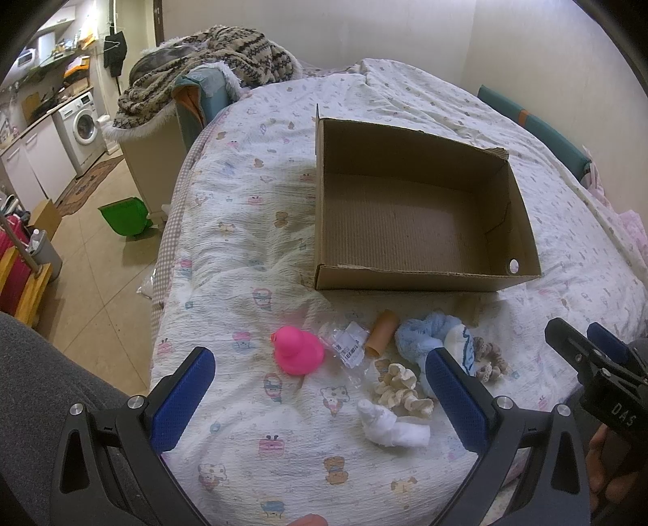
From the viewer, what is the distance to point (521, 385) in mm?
203

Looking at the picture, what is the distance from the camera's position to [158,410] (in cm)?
6.0

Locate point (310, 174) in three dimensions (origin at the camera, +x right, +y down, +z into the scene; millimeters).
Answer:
(-18, -180, 422)

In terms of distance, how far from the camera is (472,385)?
73 millimetres

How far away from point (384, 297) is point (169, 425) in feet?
0.848

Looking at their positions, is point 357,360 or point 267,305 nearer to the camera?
point 357,360

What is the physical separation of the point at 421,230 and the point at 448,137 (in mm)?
588

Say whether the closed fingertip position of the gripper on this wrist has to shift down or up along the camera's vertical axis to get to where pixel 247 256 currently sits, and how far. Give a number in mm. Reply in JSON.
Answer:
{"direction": "up", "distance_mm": 59}

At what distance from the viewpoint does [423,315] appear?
0.915 ft

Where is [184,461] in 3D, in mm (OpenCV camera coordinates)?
(-120, 165, 150)

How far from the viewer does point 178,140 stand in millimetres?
564

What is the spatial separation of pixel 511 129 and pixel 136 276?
1833 millimetres

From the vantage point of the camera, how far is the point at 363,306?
277 mm

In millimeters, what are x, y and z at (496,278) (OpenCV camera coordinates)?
(191, 4, 222)

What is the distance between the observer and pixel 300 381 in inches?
8.99

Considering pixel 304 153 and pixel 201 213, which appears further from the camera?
pixel 304 153

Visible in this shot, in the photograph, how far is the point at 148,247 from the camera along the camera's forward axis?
941 mm

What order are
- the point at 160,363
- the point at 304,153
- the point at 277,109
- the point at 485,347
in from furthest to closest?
the point at 277,109, the point at 304,153, the point at 485,347, the point at 160,363

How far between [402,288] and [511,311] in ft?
0.582

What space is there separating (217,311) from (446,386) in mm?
235

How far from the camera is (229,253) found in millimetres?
307

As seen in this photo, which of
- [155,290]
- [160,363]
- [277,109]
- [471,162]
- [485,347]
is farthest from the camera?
[277,109]

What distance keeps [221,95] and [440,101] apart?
1.053 m

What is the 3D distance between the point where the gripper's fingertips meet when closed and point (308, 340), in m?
0.097

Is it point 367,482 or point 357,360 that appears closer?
point 367,482

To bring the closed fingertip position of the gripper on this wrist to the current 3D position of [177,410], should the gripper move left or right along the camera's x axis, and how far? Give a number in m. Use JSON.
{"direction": "left", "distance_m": 0.051}

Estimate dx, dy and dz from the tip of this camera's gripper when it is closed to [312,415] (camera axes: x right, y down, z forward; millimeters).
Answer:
(-7, 93, 71)
